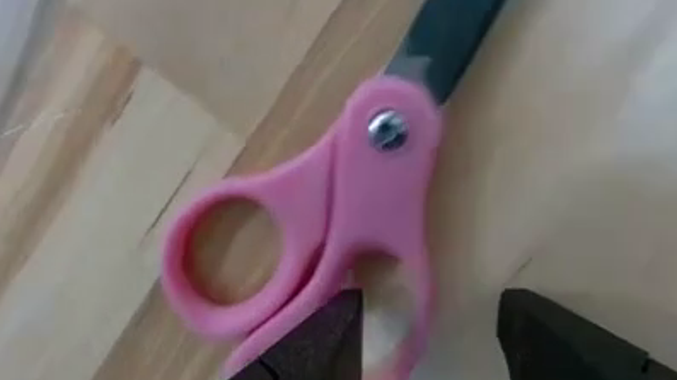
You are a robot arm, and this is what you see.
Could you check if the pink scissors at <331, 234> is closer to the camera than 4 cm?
nope
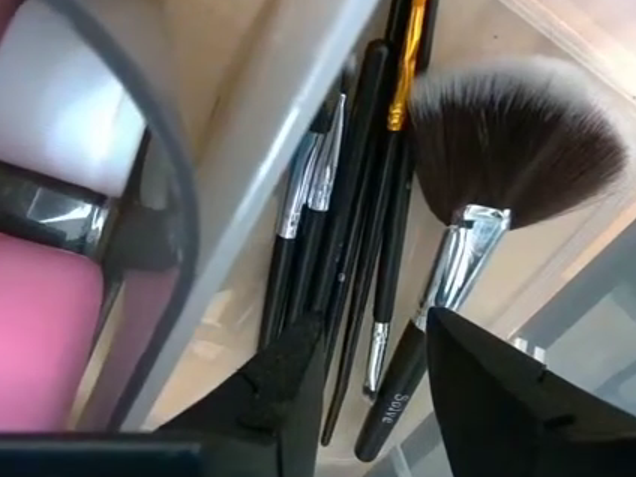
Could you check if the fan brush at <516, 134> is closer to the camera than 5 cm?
nope
